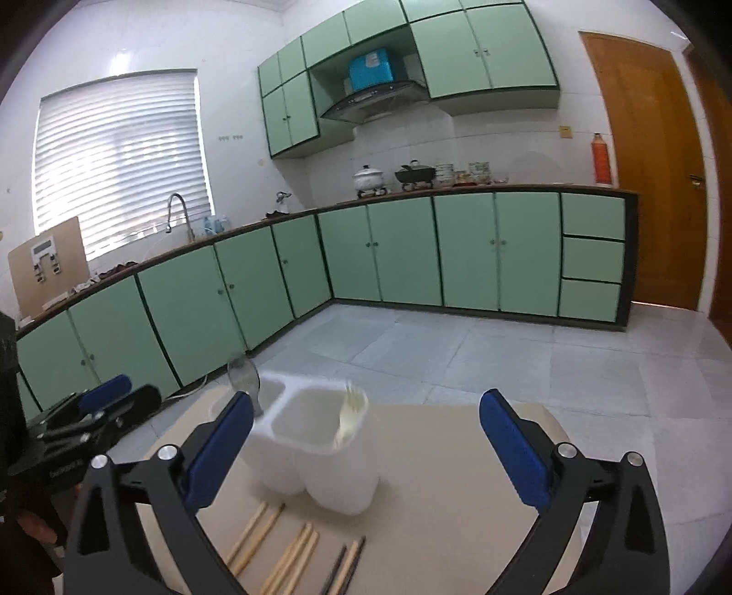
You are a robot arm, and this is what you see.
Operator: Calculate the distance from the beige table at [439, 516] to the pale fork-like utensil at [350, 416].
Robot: They're about 13.9 cm apart.
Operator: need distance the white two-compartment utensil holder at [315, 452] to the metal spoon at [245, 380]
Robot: 12.5 cm or so.
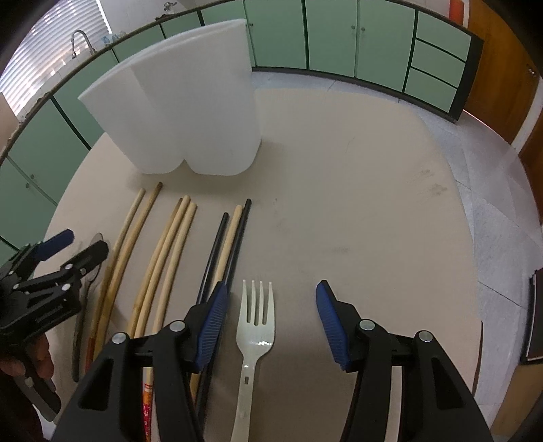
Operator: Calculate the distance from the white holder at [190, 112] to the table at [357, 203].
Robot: They're about 13.3 cm apart.
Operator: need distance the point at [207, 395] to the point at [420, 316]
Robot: 14.8 cm or so.
